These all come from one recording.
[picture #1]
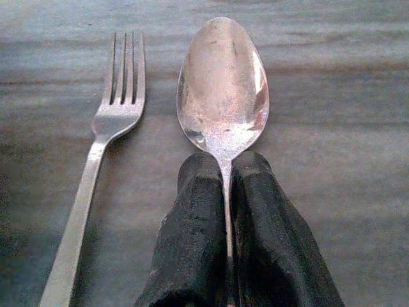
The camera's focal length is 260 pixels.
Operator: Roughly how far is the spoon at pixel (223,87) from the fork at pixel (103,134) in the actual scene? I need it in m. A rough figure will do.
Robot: About 0.06 metres.
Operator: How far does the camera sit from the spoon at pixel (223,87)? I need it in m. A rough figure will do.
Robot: About 0.12 metres.
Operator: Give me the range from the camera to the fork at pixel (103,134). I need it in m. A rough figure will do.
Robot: About 0.11 metres.
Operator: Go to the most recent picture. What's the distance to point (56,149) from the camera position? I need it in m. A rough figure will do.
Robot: About 0.11 metres.
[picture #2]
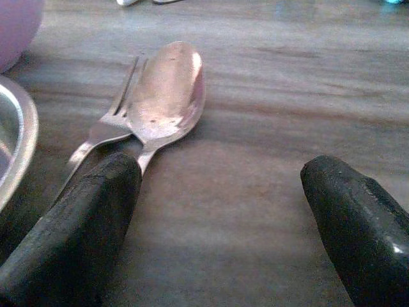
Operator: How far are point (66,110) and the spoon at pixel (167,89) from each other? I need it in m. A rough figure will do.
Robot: About 0.06 metres.
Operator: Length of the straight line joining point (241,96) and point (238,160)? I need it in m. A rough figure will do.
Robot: About 0.05 metres.
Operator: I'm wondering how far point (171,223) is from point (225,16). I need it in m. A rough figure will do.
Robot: About 0.20 metres.
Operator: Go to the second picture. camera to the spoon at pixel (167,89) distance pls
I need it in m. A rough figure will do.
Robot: About 0.13 metres.
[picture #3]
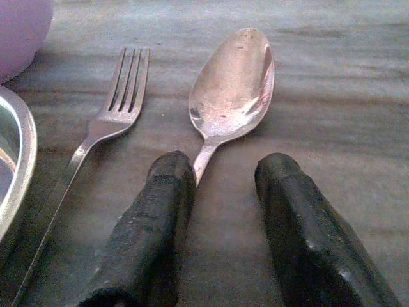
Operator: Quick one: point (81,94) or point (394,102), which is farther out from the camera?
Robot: Point (81,94).
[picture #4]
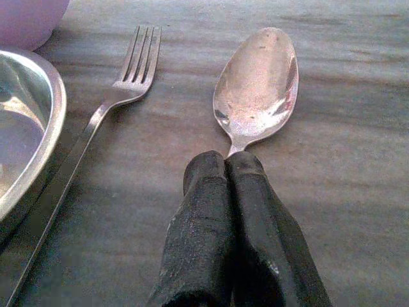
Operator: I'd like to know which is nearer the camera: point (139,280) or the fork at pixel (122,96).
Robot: Point (139,280).
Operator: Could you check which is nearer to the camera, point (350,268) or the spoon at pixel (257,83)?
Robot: Point (350,268).
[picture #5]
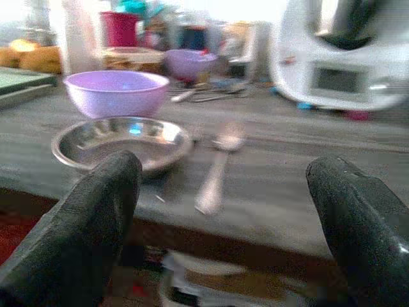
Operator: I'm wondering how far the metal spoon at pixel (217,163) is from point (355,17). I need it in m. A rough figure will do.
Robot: About 0.47 metres.
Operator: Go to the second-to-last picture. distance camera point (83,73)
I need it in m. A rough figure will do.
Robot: About 0.15 metres.
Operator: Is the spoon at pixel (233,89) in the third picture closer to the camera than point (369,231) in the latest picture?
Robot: No.
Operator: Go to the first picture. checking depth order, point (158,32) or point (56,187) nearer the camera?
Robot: Point (56,187).
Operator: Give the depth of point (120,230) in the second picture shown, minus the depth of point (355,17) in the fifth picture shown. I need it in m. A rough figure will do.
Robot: -0.44 metres.
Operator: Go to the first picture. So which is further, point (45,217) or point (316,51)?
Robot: Point (316,51).
